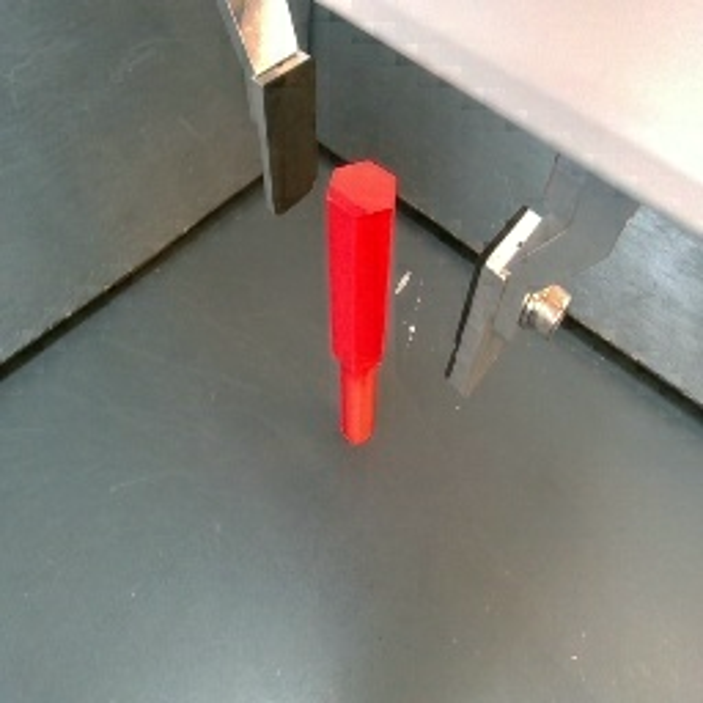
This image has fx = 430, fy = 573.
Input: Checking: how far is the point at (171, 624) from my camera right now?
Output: roughly 16.4 cm
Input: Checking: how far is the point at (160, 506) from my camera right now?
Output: roughly 18.7 cm
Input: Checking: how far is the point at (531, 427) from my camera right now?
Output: roughly 20.7 cm
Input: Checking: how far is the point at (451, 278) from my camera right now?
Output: roughly 25.8 cm
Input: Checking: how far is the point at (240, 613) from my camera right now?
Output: roughly 16.6 cm
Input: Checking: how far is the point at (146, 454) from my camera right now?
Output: roughly 20.0 cm
